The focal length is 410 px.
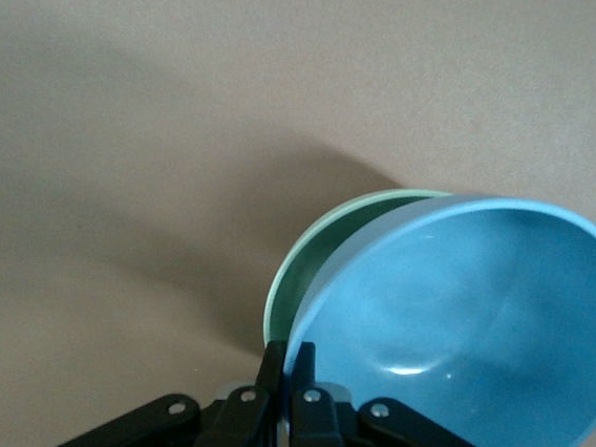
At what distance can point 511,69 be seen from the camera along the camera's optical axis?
0.693ft

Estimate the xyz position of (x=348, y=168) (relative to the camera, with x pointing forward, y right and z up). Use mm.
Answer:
(224, 28, 30)

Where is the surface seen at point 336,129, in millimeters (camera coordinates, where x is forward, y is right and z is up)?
(217, 21, 50)

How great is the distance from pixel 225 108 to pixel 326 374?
0.140 metres

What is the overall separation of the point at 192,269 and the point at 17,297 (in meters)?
0.102

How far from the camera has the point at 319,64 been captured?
207 mm

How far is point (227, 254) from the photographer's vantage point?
236 millimetres

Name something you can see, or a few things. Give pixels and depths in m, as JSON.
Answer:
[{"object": "green bowl", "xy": [316, 253], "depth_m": 0.183}]

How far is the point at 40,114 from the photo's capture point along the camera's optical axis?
0.688 feet

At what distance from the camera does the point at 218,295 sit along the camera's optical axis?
9.57 inches

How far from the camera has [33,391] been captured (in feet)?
0.846

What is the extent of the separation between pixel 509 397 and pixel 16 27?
28.4cm

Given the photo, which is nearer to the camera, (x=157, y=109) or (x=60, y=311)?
(x=157, y=109)

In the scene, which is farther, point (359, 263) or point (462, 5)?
point (462, 5)

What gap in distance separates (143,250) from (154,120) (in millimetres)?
73

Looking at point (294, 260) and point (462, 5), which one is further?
point (462, 5)

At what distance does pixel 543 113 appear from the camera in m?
0.219

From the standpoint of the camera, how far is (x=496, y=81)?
0.697 ft
